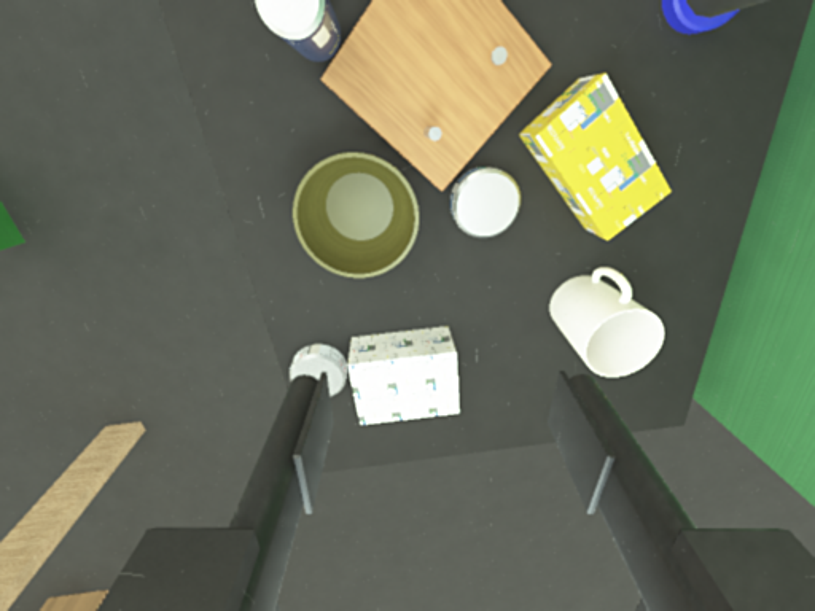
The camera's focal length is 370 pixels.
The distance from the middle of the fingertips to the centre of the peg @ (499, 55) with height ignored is 0.18 meters.
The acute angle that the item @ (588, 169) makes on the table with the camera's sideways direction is 47 degrees.
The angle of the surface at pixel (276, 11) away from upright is 89 degrees.
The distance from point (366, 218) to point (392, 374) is 0.22 meters.
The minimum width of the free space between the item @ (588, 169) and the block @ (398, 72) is 0.03 meters.
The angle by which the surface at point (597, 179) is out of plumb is 90 degrees.
